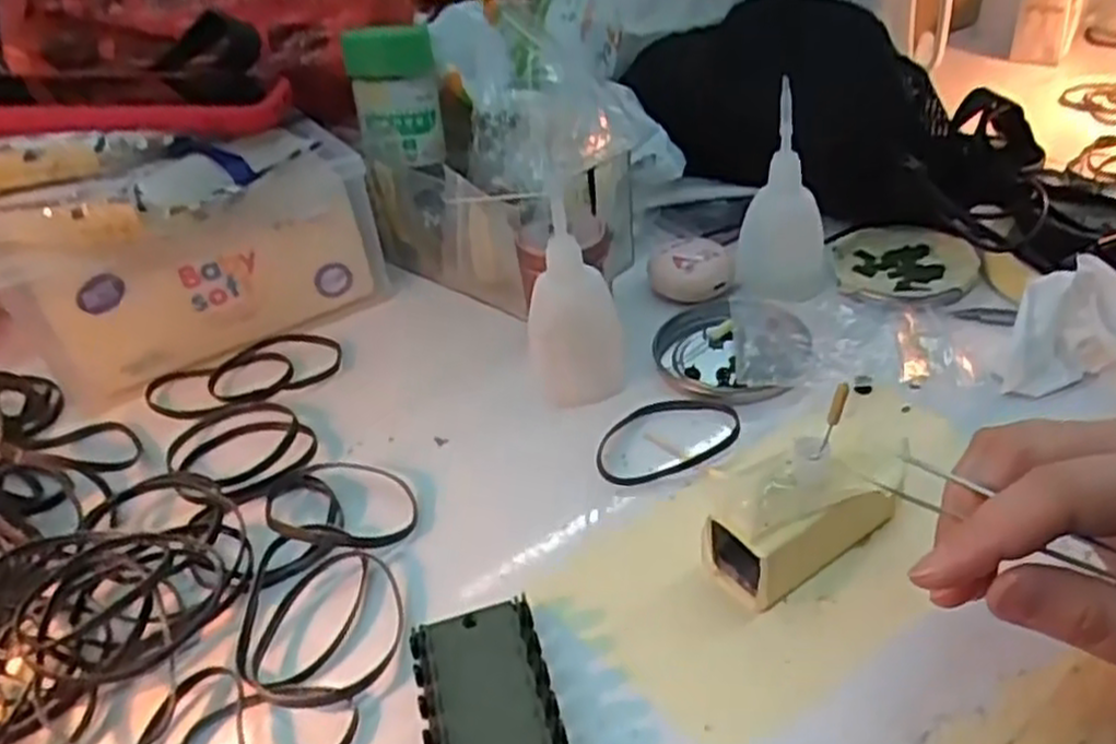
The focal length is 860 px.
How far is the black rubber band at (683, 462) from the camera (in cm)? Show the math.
Opposite edges: (595, 460), (738, 415)
Real size ~ 6.9 cm
Apparent size = sqrt((738 - 595)**2 + (460 - 415)**2) = 150 px
Depth = focal length * real size / apparent size = 860 * 6.9 / 150 = 39.6 cm
